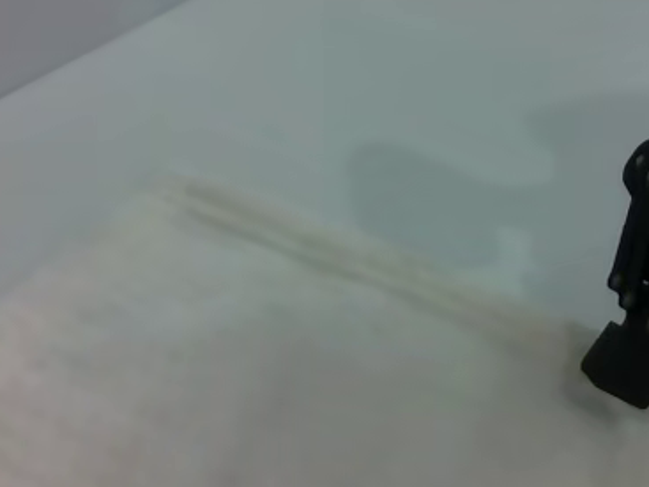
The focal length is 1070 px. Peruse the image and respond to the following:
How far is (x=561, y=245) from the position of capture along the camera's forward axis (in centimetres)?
42.4

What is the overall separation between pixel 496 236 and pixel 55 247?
167 mm

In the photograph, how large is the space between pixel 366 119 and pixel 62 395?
215mm

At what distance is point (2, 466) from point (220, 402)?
65 mm

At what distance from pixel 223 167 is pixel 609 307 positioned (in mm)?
160

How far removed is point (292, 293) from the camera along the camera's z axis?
1.241 feet

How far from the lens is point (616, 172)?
47.5 centimetres

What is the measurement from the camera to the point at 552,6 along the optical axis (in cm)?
62.1

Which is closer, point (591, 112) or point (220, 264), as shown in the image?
point (220, 264)

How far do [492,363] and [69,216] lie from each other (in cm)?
16.4

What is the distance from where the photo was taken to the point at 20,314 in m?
0.35

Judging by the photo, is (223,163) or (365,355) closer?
(365,355)

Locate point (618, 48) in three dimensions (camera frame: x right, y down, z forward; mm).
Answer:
(159, -105, 583)

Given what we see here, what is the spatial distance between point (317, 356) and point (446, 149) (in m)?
0.15

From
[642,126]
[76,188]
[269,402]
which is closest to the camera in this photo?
[269,402]

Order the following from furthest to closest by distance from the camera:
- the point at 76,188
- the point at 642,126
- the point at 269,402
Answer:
1. the point at 642,126
2. the point at 76,188
3. the point at 269,402

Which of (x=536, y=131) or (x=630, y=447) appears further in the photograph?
(x=536, y=131)

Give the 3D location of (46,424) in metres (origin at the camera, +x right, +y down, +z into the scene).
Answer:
(-0.081, 0.053, 0.318)

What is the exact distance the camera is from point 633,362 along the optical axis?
318mm

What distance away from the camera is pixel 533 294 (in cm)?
39.4

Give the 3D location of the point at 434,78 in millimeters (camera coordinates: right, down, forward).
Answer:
(54, -81, 529)

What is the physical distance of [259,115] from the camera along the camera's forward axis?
18.83 inches

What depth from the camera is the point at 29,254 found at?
38.1 cm
